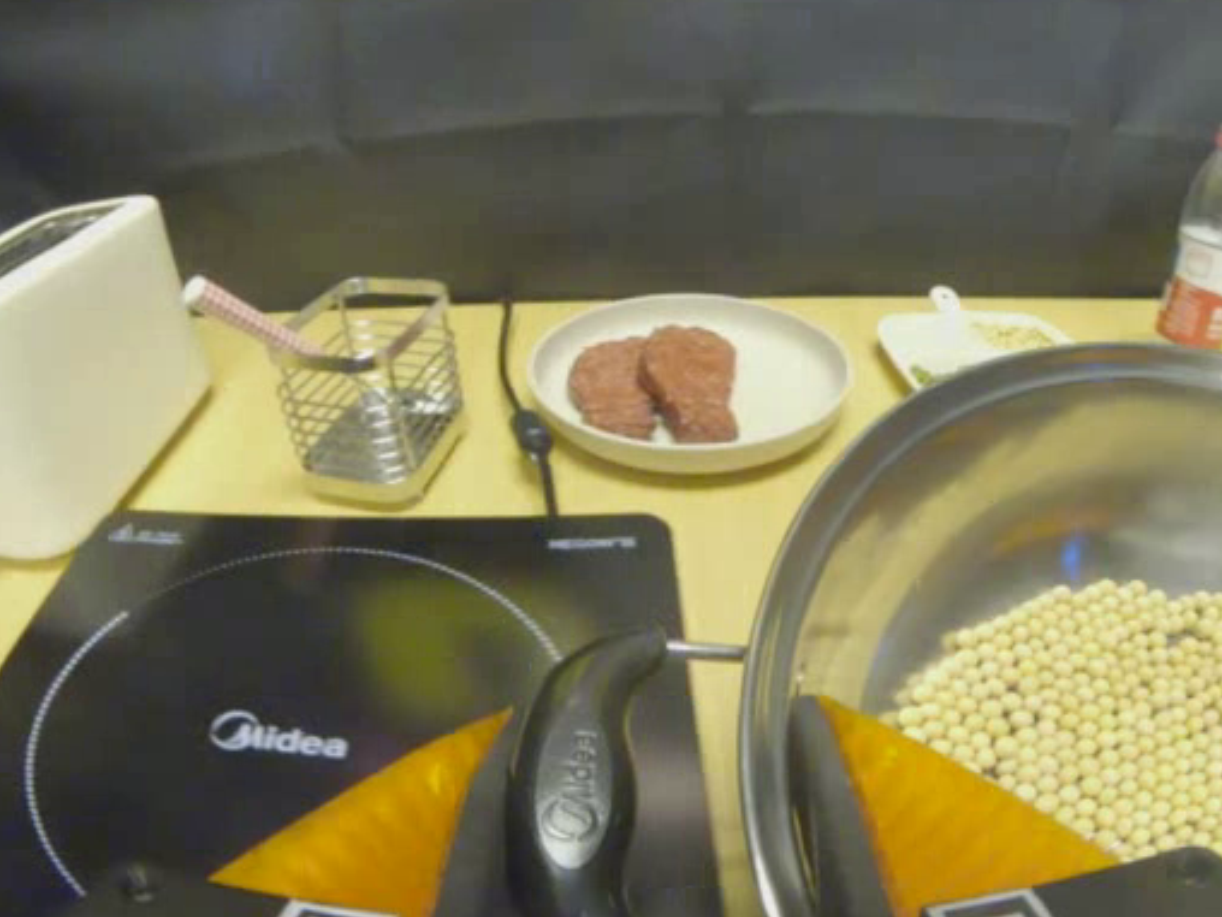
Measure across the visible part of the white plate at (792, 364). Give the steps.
Actual size ≈ 21.3 cm
Edges: (530, 383), (847, 383)
Size in pixels = 847 - 530 = 317 px
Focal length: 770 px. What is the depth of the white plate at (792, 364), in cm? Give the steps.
Depth = focal length × actual size / size in pixels = 770 × 21.3 / 317 = 51.7 cm
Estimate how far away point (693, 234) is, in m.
0.64
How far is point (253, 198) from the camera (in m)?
0.59
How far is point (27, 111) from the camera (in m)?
0.51
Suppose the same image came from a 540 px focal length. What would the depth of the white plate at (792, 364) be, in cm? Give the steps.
Depth = focal length × actual size / size in pixels = 540 × 21.3 / 317 = 36.3 cm
